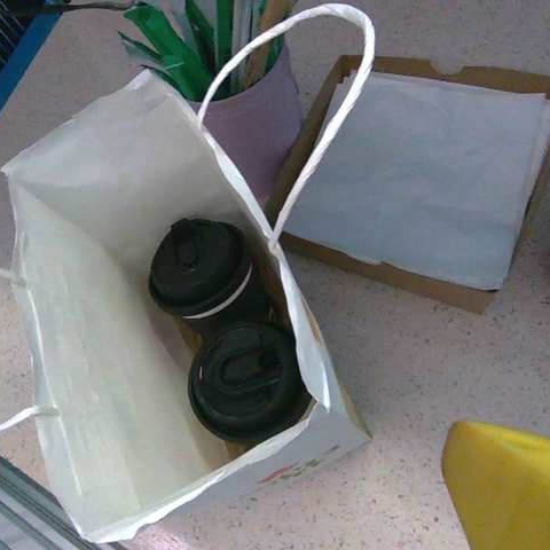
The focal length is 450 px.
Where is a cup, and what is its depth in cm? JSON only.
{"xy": [205, 281], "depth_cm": 32.9}
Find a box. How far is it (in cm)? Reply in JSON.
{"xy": [473, 300], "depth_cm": 37.1}
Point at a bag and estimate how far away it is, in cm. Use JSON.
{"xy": [134, 165], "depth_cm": 30.9}
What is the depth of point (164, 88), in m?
0.252
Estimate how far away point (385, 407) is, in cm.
39.3
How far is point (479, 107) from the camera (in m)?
0.425
